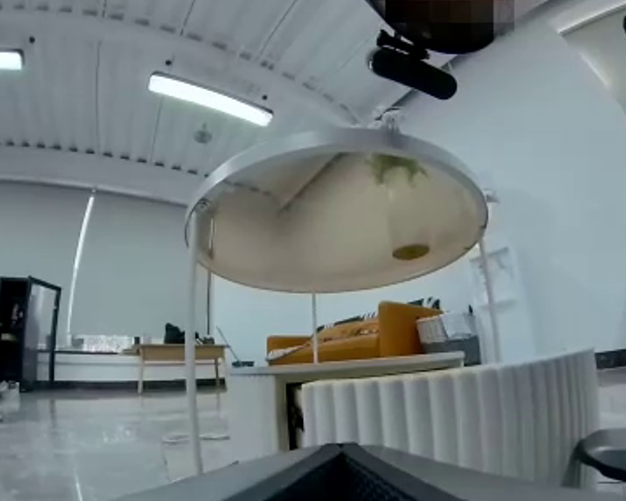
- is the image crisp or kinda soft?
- Kinda soft, low detail
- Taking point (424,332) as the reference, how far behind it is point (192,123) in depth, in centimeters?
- 167 centimeters
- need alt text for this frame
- Low wide-angle view of a round glass-like tabletop on thin white legs in a bright room with furniture behind it.
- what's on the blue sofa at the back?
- The sofa's orange, not blue; cushions on it
